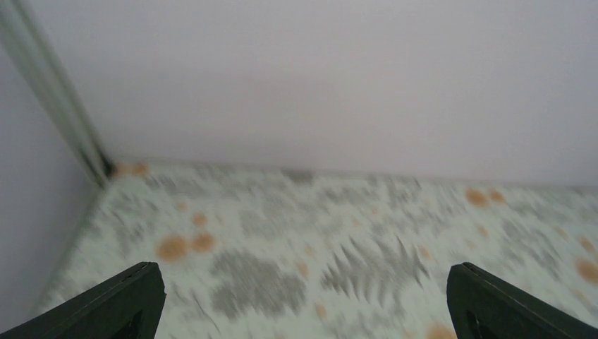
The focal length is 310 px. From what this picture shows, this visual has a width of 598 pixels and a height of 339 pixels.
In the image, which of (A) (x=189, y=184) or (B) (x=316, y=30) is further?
(A) (x=189, y=184)

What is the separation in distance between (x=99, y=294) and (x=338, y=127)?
0.403 metres

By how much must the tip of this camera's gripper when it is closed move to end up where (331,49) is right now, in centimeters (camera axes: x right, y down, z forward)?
(3.5, -17.3, 26.2)

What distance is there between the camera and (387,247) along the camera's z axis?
1.458 ft

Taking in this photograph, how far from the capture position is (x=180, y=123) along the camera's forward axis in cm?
44.4

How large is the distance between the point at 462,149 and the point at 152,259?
48.5 centimetres

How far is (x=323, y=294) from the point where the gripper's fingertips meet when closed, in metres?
0.321

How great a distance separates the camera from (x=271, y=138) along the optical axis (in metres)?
0.469

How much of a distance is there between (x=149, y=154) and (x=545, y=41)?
0.560 m

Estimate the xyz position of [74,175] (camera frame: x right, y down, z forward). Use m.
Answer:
(-0.328, 0.010, 0.439)

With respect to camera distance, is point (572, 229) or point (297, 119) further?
point (572, 229)

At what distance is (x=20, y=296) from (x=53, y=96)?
238mm

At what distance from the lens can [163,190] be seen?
468 mm

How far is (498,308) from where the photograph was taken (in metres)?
0.069

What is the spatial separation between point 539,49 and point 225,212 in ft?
1.492

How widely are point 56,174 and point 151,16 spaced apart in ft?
0.825

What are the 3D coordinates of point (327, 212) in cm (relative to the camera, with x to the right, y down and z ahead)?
(4.2, 6.7, 47.3)

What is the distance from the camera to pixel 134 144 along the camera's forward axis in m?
0.476

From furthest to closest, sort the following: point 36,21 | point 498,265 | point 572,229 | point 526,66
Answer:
1. point 572,229
2. point 498,265
3. point 526,66
4. point 36,21

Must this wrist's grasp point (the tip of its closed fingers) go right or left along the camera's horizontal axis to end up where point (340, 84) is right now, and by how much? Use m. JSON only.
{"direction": "right", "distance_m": 0.051}

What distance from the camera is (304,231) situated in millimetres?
448

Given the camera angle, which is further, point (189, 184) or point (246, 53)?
point (189, 184)

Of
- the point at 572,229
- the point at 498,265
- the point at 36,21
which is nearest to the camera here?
the point at 36,21

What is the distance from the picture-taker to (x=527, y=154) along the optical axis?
49.5 cm

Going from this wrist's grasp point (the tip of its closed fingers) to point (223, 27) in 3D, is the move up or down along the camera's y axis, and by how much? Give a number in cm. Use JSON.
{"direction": "up", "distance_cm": 19.0}

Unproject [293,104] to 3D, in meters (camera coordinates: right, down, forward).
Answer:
(-0.009, -0.087, 0.419)

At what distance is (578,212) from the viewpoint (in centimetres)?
52.6
